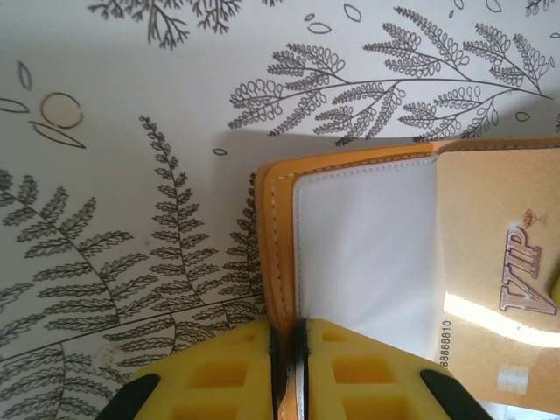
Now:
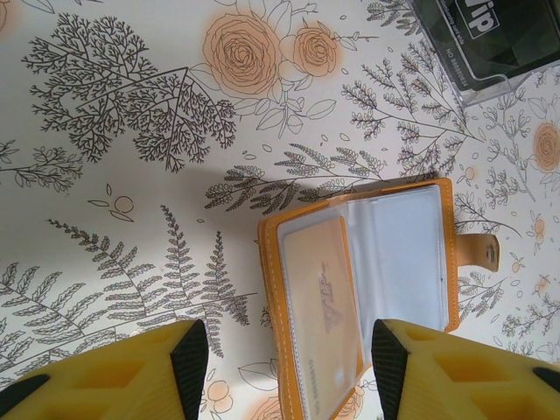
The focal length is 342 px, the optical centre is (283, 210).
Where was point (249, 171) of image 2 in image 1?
[317, 57]
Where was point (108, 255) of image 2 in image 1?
[38, 213]
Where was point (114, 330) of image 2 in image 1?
[60, 348]
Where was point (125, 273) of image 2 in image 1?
[75, 248]
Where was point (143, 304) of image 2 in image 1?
[113, 304]
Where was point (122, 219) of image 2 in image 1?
[59, 141]
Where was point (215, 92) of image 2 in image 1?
out of view
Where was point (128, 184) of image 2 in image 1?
[67, 66]
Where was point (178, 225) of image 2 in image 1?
[177, 158]
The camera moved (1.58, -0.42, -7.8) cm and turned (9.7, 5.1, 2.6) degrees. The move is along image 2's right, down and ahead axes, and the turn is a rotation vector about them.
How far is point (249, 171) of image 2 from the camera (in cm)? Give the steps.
Same point in image 1: (317, 57)
Lens distortion: small
Corrected for the turn = (317, 57) rotated by (-9.7, -5.1, -2.6) degrees = (280, 122)
Disparity in y = 122 − 171 = -49 px
Pixels from centre = 122 − 210 = -88 px
Depth = (focal length × move down − pixels from centre × move ahead) / disparity = (342 × (-0.42) − (-88) × (-7.8)) / (-49) = (-143.64 − 686.4) / (-49) = -830.04 / (-49) = 16.9 cm
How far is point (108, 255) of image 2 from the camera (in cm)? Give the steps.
Same point in image 1: (38, 213)
Lens distortion: small
Corrected for the turn = (38, 213) rotated by (-9.7, -5.1, -2.6) degrees = (-15, 287)
Disparity in x = -15 − 108 = -123 px
Pixels from centre = -15 − 283 = -298 px
Depth = (focal length × move right − pixels from centre × move ahead) / disparity = (342 × 1.58 − (-298) × (-7.8)) / (-123) = (540.36 − 2324.4) / (-123) = -1784.04 / (-123) = 14.5 cm
